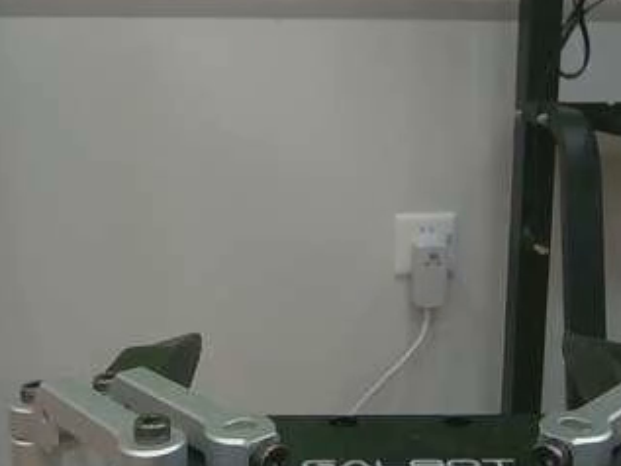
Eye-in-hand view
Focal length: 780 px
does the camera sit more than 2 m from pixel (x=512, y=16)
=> No
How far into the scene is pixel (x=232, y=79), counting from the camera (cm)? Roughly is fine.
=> 97 cm
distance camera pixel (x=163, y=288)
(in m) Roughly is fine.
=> 1.02 m
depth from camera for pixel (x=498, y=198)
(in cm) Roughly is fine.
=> 106 cm
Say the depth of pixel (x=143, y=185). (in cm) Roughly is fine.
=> 99 cm
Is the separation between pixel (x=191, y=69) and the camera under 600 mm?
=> No
